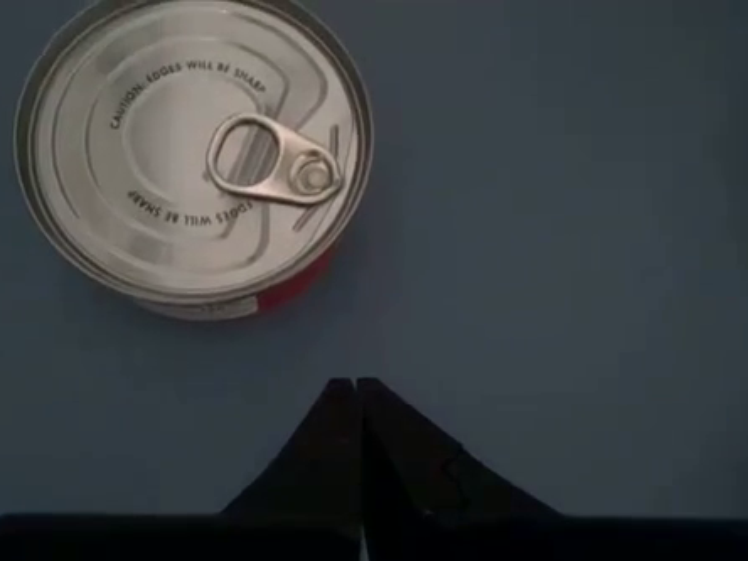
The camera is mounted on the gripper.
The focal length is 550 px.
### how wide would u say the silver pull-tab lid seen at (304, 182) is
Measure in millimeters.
19 millimeters

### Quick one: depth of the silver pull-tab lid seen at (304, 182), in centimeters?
13 centimeters

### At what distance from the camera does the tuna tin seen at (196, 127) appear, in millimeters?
134 millimeters

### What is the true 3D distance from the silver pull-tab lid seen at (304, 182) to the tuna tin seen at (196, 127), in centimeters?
3 centimeters

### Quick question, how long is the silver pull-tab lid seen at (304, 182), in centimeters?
3 centimeters

